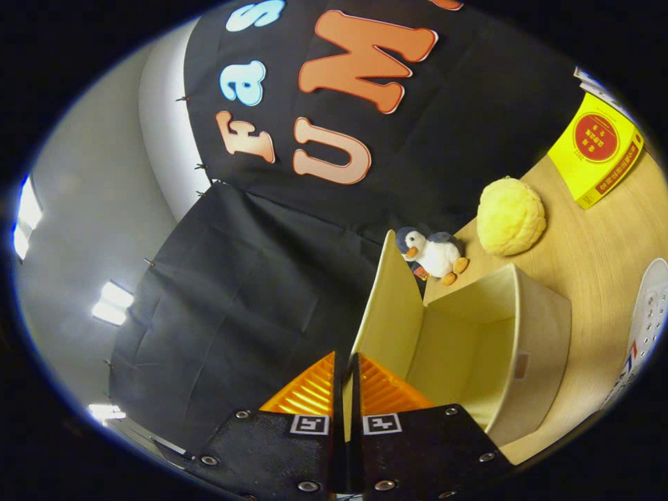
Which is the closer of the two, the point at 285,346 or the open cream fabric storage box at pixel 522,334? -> open cream fabric storage box at pixel 522,334
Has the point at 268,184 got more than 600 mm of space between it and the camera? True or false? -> true
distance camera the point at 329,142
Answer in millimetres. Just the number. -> 702
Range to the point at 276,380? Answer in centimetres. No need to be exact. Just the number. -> 74
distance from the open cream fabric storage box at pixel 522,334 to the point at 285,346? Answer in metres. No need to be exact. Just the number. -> 0.85
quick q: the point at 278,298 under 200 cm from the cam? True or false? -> true
